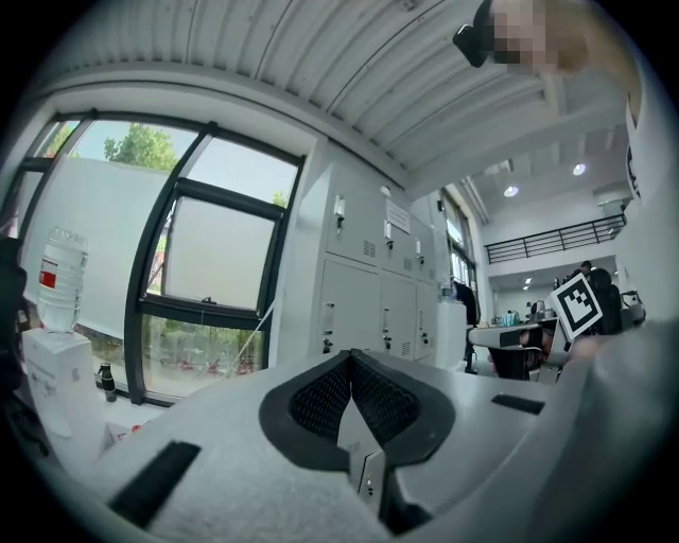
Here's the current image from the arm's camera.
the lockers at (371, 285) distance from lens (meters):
0.67
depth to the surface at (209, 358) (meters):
0.87
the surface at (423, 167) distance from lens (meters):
1.63
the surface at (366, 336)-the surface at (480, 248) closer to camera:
surface at (366, 336)
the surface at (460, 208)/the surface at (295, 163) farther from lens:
surface at (460, 208)
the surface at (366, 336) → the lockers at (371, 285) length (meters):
0.21
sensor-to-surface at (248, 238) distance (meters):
1.15
